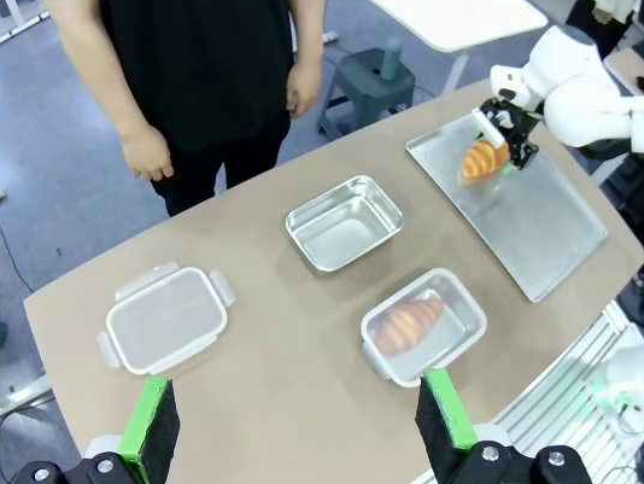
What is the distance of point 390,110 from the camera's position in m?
1.805

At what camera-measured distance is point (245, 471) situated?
0.581 meters

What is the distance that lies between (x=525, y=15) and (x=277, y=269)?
1237 millimetres

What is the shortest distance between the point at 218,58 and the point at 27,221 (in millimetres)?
1556

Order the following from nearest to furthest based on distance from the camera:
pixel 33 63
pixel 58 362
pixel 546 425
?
pixel 58 362 < pixel 546 425 < pixel 33 63

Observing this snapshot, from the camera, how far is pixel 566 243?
2.708ft

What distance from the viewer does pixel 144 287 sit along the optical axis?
2.268 feet

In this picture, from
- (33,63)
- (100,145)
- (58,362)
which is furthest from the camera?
(33,63)

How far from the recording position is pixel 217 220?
0.767 m

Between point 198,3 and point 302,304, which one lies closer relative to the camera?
point 198,3

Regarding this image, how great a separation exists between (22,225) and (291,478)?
1.763 metres

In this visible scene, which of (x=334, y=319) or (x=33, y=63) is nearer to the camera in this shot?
(x=334, y=319)

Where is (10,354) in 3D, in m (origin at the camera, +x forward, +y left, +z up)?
(1.431, 1.275, -0.449)

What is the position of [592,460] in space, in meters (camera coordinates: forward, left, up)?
(0.748, -0.606, -0.468)

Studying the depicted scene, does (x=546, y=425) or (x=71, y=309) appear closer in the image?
(x=71, y=309)

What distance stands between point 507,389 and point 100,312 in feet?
2.318

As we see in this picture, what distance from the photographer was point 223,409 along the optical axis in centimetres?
62.1

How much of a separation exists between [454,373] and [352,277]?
238 mm

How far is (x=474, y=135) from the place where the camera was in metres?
0.930

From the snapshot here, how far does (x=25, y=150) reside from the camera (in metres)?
1.843

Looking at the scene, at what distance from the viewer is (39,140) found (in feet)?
6.151

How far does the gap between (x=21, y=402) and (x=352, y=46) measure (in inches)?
95.35

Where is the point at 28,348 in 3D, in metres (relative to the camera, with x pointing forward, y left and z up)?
(1.455, 1.186, -0.420)
